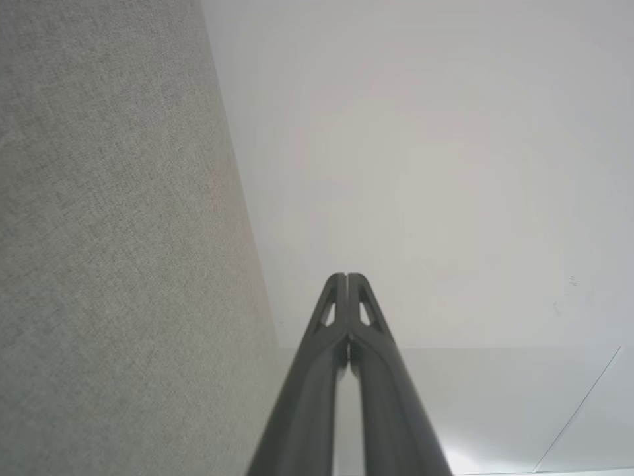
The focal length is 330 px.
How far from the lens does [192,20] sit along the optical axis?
282mm

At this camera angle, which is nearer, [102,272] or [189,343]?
[102,272]

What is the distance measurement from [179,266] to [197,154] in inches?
3.80

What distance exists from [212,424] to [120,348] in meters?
0.154

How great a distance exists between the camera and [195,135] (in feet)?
0.912

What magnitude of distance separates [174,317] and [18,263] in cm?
11.7

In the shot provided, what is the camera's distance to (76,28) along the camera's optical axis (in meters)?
0.162

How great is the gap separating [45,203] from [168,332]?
11.9 centimetres

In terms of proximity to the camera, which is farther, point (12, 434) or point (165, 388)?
point (165, 388)

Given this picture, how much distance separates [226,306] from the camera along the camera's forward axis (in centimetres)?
33.8

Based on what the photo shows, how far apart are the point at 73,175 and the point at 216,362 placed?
8.25 inches

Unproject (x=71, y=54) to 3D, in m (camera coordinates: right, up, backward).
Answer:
(-0.119, 0.089, -0.160)

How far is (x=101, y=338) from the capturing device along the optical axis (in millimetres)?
179

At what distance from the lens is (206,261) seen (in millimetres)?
292

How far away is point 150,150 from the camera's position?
8.64 inches

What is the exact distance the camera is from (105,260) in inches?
7.11

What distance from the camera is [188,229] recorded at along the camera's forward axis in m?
0.263

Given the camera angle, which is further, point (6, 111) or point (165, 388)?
point (165, 388)

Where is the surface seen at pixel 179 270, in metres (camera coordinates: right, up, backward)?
(-0.101, -0.024, -0.250)

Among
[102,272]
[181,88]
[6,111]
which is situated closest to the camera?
[6,111]

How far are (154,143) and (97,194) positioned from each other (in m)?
0.062

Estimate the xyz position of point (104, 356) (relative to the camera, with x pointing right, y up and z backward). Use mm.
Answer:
(-112, -63, -181)

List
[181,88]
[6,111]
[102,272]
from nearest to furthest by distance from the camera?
[6,111], [102,272], [181,88]
